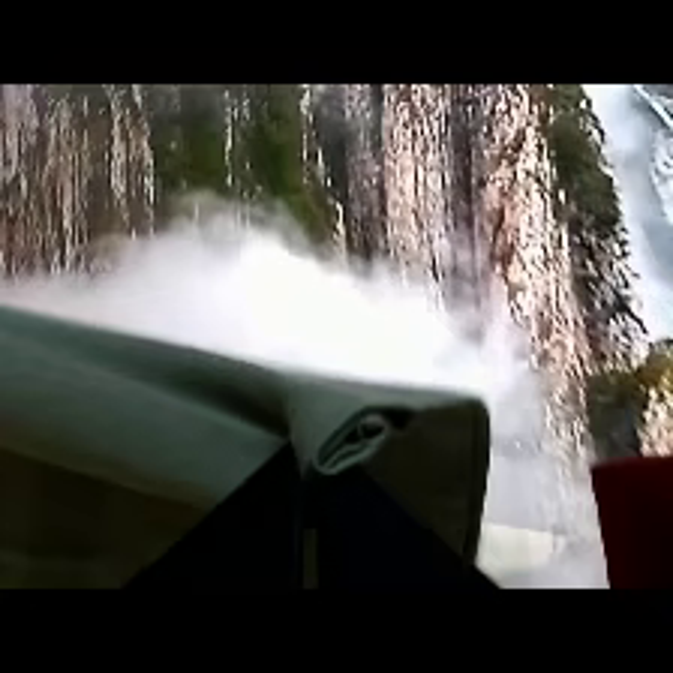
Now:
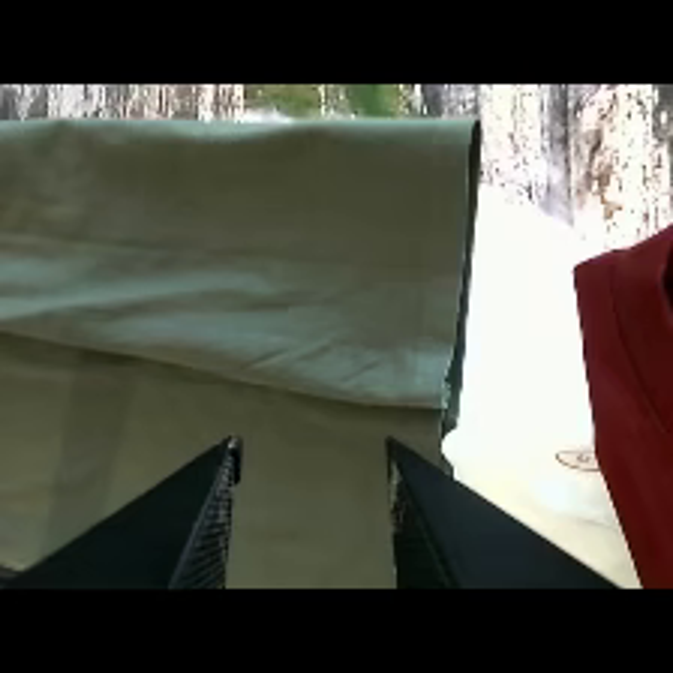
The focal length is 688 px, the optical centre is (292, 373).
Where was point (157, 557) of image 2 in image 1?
on the gripper
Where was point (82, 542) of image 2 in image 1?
on the gripper
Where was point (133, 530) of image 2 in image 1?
on the gripper
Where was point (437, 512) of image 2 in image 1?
on the gripper
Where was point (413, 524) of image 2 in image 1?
on the gripper
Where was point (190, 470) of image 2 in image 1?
on the gripper
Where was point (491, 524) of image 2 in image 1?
on the gripper
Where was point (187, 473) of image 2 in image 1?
on the gripper
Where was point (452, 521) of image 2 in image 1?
on the gripper
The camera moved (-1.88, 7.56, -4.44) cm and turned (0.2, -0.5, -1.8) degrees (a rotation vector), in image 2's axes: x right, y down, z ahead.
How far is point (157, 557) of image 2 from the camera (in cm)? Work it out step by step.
In image 1: it moves with the camera, so can't triangulate
Estimated depth ≈ 10.7 cm
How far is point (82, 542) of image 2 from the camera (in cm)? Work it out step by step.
In image 1: it moves with the camera, so can't triangulate
Estimated depth ≈ 11.1 cm
